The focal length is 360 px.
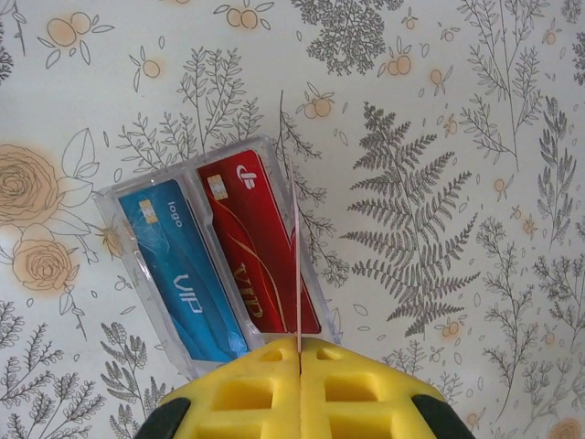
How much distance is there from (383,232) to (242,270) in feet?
0.374

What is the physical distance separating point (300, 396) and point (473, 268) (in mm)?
227

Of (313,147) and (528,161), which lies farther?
(528,161)

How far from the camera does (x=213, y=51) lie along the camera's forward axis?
0.189m

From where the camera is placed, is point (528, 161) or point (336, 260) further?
point (528, 161)

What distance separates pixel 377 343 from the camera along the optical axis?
9.40 inches

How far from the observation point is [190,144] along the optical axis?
0.192 m

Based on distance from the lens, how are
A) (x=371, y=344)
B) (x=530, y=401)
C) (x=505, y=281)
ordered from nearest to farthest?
(x=371, y=344) < (x=505, y=281) < (x=530, y=401)

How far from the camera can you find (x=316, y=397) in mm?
63

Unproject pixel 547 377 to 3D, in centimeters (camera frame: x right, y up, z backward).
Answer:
(20.5, -12.8, -28.6)

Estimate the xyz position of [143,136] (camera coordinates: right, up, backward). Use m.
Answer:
(-0.079, 0.043, -0.185)

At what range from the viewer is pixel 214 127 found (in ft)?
0.637

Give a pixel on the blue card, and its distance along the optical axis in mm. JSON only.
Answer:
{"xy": [184, 275], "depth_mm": 156}

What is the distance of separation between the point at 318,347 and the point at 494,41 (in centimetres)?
24.6

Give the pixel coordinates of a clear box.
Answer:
(111, 196)

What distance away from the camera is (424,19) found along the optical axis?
0.219 metres

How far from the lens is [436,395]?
63 millimetres

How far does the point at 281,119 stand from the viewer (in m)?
0.203

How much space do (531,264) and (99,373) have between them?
299 mm
